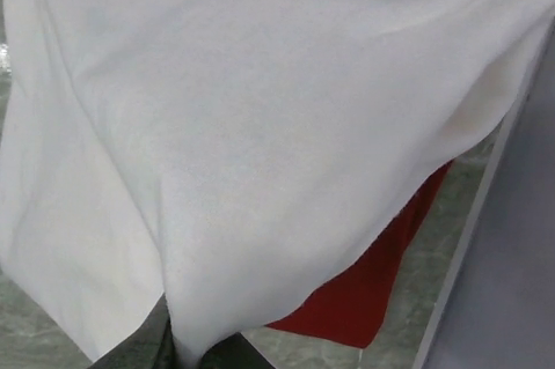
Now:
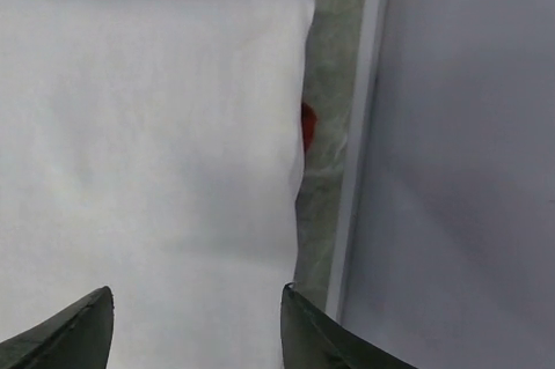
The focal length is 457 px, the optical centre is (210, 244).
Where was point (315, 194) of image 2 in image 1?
[459, 177]
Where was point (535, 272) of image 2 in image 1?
out of view
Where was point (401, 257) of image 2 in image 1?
[526, 239]
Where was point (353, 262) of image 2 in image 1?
[478, 243]
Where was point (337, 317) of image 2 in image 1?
[453, 288]
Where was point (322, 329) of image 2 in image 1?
on the gripper
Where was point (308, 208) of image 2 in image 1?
[450, 188]
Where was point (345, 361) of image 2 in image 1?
on the gripper
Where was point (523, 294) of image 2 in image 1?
out of view
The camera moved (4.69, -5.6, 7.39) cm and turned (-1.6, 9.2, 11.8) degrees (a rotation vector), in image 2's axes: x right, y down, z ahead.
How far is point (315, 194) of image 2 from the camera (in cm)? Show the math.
In image 1: (459, 177)
Lens distortion: small
Without the rotation = (459, 177) rotated by (1.6, -9.2, -11.8) degrees = (354, 130)
Shift in y = 130 − 194 = -64 px
Pixels from centre = 130 − 244 = -114 px
Depth = (focal length × move down − pixels from centre × move ahead) / shift = (457 × (-5.6) − (-114) × 7.39) / (-64) = (-2559.2 − (-842.46)) / (-64) = -1716.74 / (-64) = 26.8 cm
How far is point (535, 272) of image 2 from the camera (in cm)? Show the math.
In image 1: out of view, so can't triangulate
Depth by eye ≈ 16.8 cm
